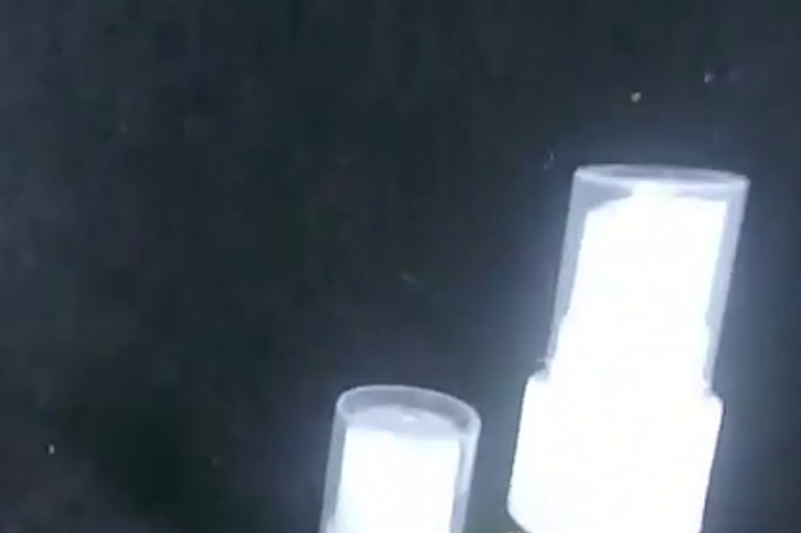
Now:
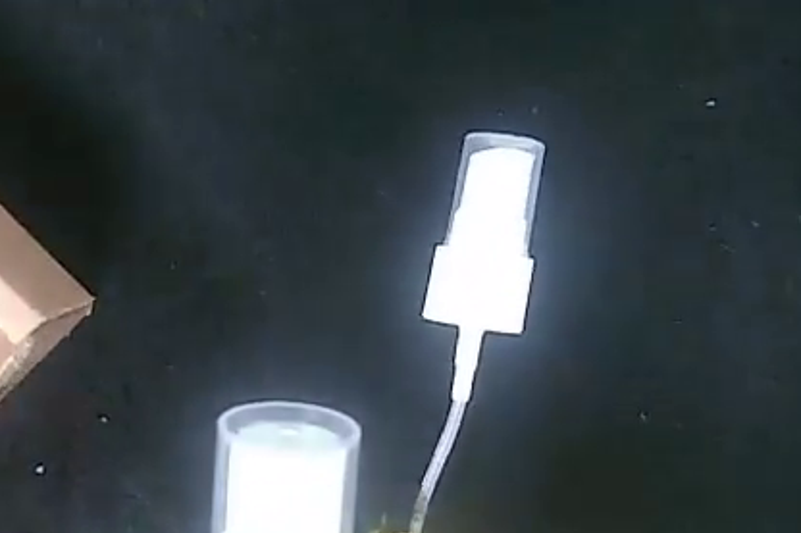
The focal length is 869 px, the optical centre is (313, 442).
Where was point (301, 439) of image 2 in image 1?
moved
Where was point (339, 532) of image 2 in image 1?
moved
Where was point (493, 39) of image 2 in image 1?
out of view
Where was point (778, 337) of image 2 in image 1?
out of view
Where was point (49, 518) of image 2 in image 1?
out of view
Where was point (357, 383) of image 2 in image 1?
out of view
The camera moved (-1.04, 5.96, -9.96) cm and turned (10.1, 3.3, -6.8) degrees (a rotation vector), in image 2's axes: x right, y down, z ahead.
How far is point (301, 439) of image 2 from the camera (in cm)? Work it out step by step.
Match in image 1: it moved, so can't triangulate
Depth by eye ≈ 11.5 cm
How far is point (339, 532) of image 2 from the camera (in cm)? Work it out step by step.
Match in image 1: it moved, so can't triangulate
Depth by eye ≈ 11.7 cm
